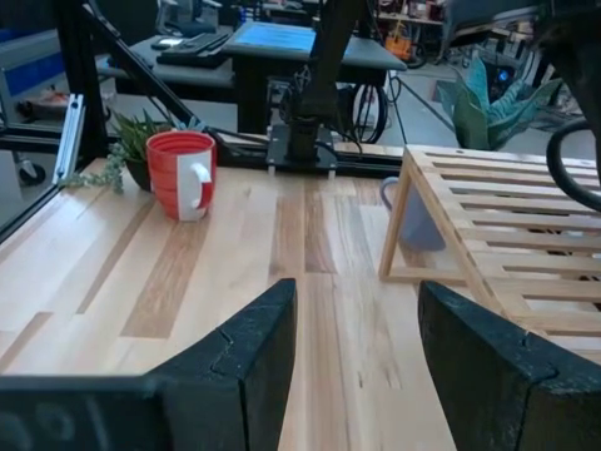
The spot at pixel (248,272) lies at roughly 510 mm from the camera.
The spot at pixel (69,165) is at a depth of 683 mm.
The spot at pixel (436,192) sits 341 mm from the camera.
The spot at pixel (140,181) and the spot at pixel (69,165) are 131 mm apart.
